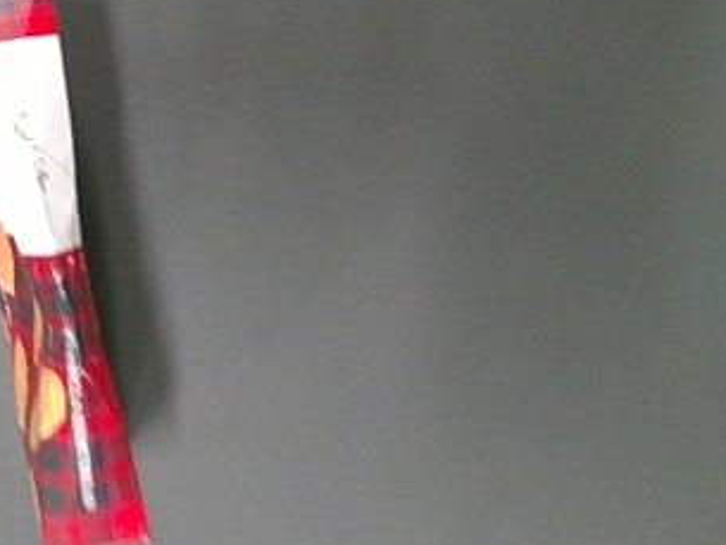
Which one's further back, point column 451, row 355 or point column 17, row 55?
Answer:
Point column 451, row 355.
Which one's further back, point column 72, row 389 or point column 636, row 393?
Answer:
Point column 636, row 393.
